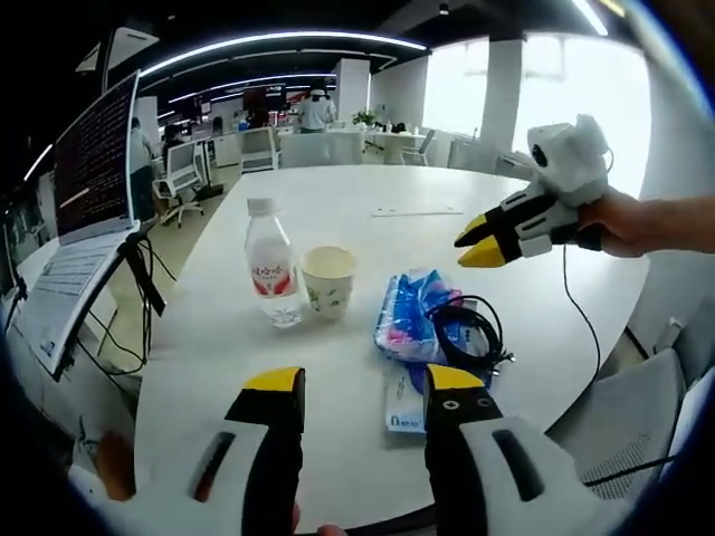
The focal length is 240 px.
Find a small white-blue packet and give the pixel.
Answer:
(404, 404)

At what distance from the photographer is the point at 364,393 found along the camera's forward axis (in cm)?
23.1

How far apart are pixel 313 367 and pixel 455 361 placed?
0.164 metres

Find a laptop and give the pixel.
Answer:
[96, 168]

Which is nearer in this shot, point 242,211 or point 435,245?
point 435,245

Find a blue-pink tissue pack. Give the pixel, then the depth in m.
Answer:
[409,313], 0.294 m

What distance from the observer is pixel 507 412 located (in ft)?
0.659

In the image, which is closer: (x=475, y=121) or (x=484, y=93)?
(x=484, y=93)

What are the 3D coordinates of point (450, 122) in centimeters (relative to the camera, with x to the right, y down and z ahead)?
(146.7, -245.9, 328.0)

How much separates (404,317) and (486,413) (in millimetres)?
223

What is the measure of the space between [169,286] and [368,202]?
1.754 metres

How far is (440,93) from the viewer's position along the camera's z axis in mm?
3262

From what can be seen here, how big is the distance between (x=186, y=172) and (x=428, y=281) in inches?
113.35

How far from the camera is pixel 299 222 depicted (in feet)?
1.796

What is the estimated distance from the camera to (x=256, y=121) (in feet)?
7.505

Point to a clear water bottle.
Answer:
[273,275]

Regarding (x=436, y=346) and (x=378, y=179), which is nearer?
(x=436, y=346)

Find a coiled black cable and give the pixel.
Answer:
(469, 328)

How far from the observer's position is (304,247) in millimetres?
459

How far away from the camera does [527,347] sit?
277 mm

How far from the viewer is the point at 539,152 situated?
0.147 m

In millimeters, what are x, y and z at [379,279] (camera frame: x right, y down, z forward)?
(24, 22, 391)

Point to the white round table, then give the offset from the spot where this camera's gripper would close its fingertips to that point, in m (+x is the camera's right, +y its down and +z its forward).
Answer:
[370, 191], offset (0.021, -0.300, 0.633)
